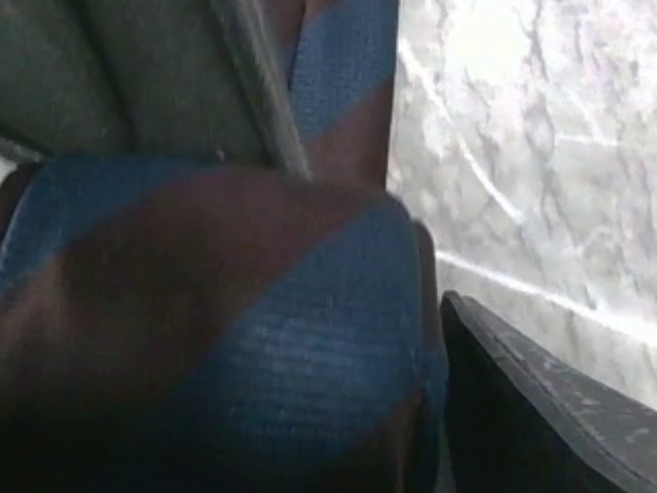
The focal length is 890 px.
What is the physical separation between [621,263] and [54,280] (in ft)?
0.337

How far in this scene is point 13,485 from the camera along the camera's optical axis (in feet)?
0.353

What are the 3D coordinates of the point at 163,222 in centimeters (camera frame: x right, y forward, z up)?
(-2.1, 11.4, 0.3)

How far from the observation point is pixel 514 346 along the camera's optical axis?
11.8cm

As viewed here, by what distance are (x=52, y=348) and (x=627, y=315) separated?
10.2 centimetres

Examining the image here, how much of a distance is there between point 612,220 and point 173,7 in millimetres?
92

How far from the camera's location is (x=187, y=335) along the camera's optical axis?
0.108m

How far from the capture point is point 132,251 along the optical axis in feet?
0.365

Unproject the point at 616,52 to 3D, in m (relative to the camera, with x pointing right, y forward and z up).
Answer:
(0.058, 0.181, 0.039)

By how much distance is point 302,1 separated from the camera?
17.7 cm

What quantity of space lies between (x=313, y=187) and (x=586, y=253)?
6.4 cm

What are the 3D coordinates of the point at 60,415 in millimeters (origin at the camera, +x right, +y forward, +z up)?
(-32, 105, -20)

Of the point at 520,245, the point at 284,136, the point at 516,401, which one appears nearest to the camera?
the point at 516,401

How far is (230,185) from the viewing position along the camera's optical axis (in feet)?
0.392

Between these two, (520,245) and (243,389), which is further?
(520,245)

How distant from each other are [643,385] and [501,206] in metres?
0.039

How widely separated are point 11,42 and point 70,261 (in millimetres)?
35

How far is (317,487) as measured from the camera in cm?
10.9

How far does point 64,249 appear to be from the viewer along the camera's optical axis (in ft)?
0.363

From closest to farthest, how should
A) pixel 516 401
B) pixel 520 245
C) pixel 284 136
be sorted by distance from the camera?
pixel 516 401 → pixel 284 136 → pixel 520 245

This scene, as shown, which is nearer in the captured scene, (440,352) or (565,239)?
(440,352)

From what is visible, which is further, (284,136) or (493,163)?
(493,163)

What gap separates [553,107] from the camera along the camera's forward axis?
0.175 m
